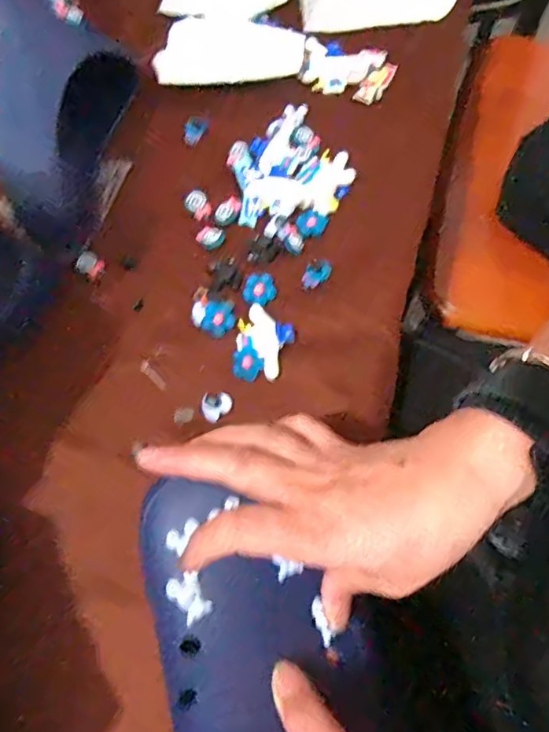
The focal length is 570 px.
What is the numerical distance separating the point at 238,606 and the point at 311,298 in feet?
0.746

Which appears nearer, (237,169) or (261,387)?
(261,387)

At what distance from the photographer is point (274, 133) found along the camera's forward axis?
483 millimetres

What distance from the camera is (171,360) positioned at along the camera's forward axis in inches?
17.21

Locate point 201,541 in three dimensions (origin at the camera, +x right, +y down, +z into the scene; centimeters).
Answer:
(-3.4, 8.3, 27.6)

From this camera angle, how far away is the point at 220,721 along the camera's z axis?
0.286 m

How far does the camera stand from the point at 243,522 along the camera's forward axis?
27.5 cm

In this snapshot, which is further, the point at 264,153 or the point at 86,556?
the point at 264,153

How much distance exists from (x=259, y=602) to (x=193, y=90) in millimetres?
424

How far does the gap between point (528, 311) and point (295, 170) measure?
31.4 cm

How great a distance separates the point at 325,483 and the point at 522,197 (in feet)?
1.624

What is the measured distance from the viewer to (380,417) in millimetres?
413

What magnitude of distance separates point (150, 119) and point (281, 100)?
11.8 cm

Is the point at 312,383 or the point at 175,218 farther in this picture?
the point at 175,218

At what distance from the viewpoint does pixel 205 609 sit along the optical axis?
0.314m

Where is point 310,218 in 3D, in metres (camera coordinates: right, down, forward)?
(0.029, -0.120, 0.457)

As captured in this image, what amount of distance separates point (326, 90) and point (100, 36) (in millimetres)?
197

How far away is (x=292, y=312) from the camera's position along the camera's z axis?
436 millimetres

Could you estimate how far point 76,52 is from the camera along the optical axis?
0.454 meters

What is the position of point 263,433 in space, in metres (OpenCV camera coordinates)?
(-0.006, 0.037, 0.312)

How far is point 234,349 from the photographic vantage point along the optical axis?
434 millimetres
